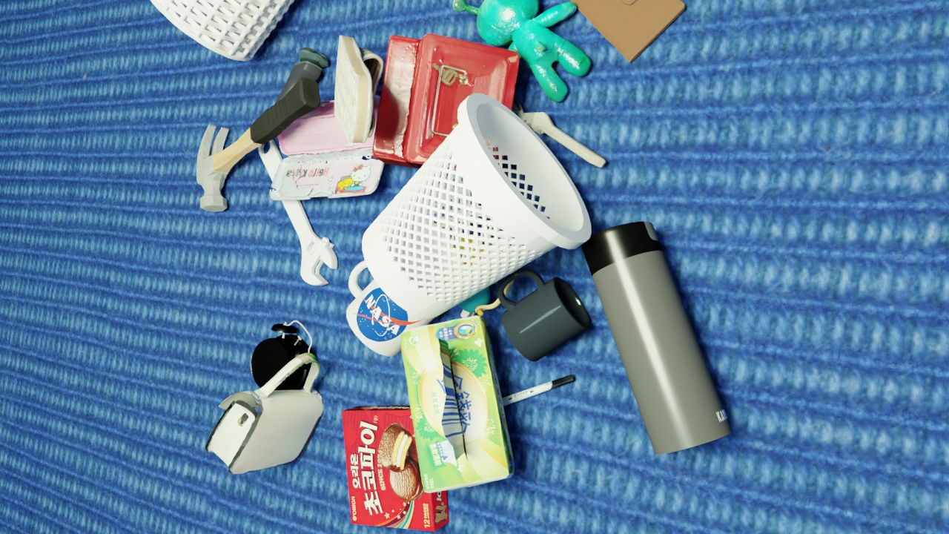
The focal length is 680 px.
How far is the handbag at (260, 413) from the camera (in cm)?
94.9
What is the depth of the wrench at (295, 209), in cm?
104.7
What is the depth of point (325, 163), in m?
0.964
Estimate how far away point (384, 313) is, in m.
0.853
